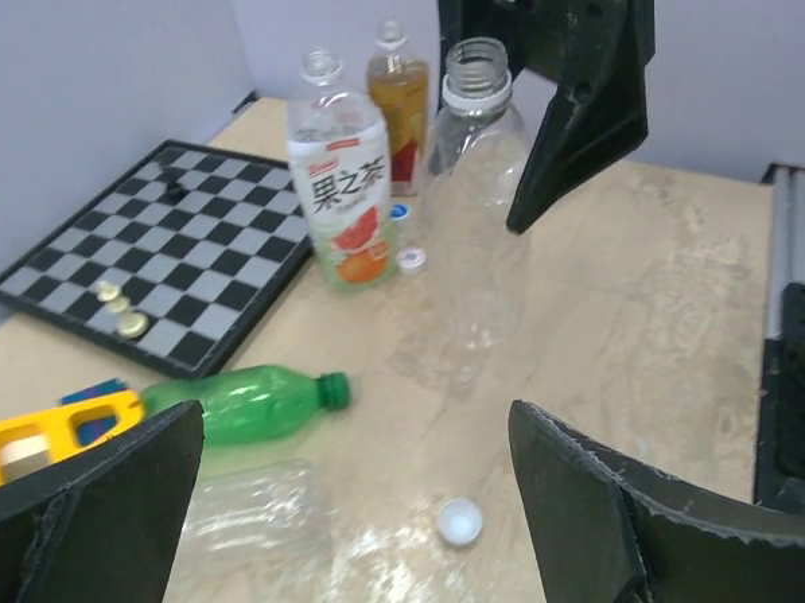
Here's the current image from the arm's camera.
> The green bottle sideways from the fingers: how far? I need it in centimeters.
Left: 8.4 cm.
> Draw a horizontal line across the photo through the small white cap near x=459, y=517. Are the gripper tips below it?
No.
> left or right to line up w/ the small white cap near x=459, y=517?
Right.
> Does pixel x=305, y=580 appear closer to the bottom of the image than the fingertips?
Yes.
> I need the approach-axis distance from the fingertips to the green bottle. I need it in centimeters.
Approximately 14.6 cm.
